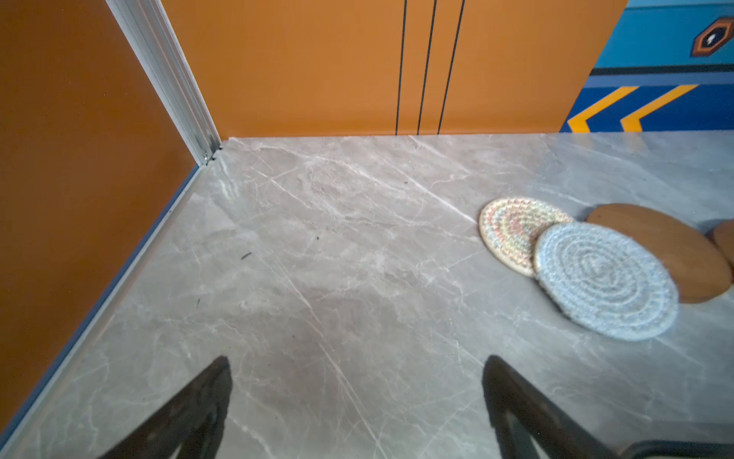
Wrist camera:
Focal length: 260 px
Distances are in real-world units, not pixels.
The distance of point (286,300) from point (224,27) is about 360mm.
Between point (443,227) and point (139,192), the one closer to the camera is point (443,227).
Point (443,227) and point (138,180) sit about 391mm from each other.
